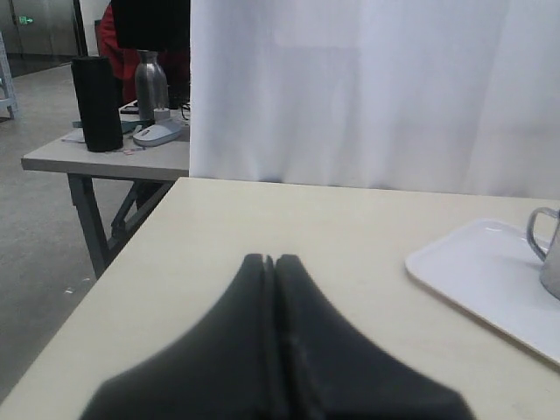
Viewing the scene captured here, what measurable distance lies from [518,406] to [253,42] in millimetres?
531

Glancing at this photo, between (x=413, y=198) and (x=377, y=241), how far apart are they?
0.510 feet

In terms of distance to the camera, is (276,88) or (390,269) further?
(276,88)

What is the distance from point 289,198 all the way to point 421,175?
215mm

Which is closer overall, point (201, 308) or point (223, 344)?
point (223, 344)

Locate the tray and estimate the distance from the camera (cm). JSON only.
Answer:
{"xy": [490, 272], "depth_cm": 50.5}

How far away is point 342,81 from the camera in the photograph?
63.7cm

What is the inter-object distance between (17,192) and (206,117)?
7.464 feet

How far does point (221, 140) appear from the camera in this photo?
2.331 ft

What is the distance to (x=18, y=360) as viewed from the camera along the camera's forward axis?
135.6 cm

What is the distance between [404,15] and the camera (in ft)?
1.922

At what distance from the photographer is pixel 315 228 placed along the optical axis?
59.9cm

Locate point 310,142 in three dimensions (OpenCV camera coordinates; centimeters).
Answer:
(5.1, -7.7, 69.0)

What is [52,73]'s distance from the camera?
5.899m

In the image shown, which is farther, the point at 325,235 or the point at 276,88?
the point at 276,88

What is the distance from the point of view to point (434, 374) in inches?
14.66

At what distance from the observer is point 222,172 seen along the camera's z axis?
740mm

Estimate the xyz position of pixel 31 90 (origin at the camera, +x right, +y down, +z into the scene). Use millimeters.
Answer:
(-2851, -1154, 5034)
